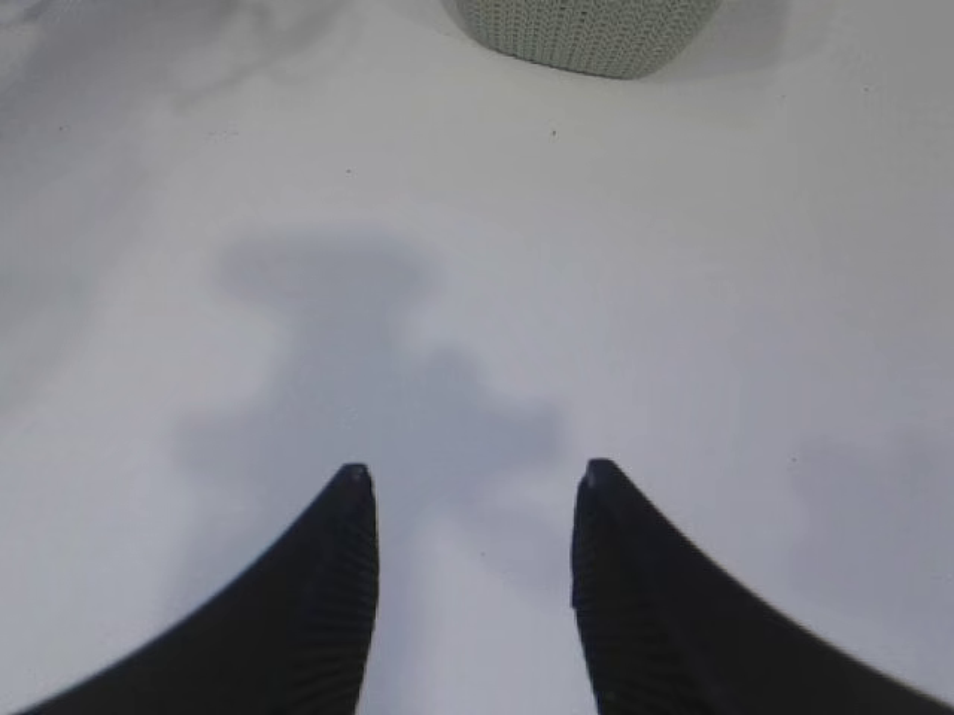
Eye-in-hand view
**Question:** Say how far the tool tip is from the basket seen at (607, 37). Roughly is fine. Write numbers in words.
**Answer:** thirty centimetres

